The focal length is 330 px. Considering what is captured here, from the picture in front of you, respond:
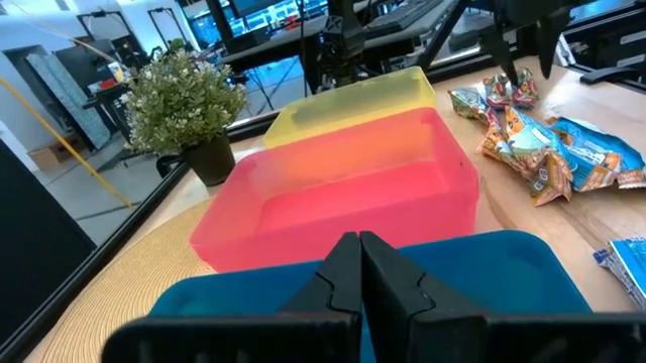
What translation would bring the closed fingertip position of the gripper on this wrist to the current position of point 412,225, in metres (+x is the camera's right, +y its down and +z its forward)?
(0.057, 0.012, 0.143)

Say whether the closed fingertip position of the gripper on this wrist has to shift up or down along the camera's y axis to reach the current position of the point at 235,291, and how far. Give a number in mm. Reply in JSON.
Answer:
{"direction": "down", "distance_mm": 62}

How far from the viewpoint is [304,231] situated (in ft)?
0.86

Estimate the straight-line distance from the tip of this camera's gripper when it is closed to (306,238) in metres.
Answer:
0.16

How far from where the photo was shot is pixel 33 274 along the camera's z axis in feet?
5.92

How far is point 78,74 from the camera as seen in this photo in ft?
12.57

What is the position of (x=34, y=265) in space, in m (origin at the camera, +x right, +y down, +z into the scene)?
(-1.641, 0.455, 1.825)

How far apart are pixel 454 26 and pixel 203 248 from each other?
0.58m

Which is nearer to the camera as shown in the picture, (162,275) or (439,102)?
(162,275)

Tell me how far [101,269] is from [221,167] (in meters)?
0.22

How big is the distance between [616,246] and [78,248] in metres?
2.67

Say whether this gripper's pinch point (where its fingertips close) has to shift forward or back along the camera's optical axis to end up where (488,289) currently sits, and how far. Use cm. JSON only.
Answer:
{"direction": "forward", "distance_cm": 9.1}

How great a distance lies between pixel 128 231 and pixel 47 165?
536.5 cm

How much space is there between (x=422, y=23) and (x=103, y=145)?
4888 mm

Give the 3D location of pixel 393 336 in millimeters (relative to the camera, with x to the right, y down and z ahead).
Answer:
(15, 33, 70)

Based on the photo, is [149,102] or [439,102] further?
[439,102]

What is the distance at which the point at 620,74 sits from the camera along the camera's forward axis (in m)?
0.43

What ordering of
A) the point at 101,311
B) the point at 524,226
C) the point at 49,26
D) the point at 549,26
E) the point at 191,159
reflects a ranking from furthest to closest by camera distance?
1. the point at 49,26
2. the point at 191,159
3. the point at 549,26
4. the point at 101,311
5. the point at 524,226

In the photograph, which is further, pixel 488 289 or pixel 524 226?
pixel 524 226

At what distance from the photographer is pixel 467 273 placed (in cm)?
20.0

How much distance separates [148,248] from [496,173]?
442 mm

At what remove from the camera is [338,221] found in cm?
25.4

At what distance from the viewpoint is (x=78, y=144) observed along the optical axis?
463.5 centimetres

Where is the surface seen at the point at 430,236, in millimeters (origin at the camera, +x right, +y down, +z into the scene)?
(83, 41, 260)

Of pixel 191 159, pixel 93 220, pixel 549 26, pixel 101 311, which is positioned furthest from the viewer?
pixel 93 220

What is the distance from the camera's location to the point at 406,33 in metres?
0.89

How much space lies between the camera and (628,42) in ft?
1.92
